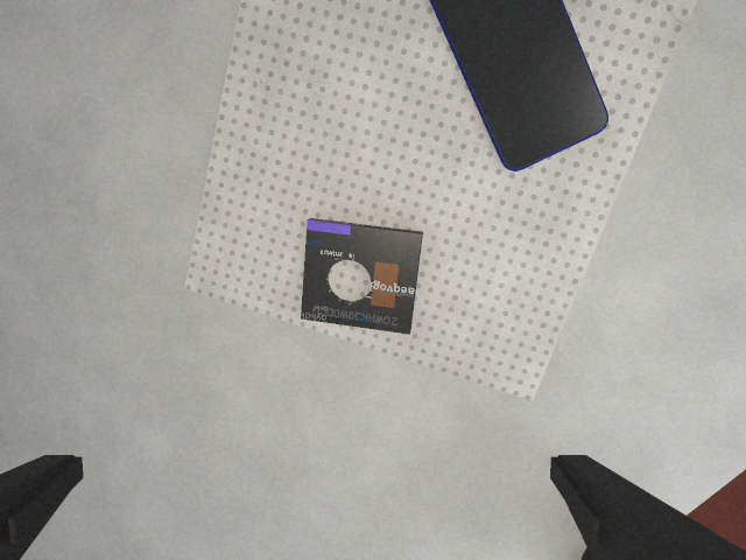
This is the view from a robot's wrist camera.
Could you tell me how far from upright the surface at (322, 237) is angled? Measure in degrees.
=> About 90°
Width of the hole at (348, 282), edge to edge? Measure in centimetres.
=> About 3.4 centimetres
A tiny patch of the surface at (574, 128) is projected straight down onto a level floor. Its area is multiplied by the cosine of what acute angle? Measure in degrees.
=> About 0°
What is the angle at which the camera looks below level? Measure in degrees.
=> About 74°
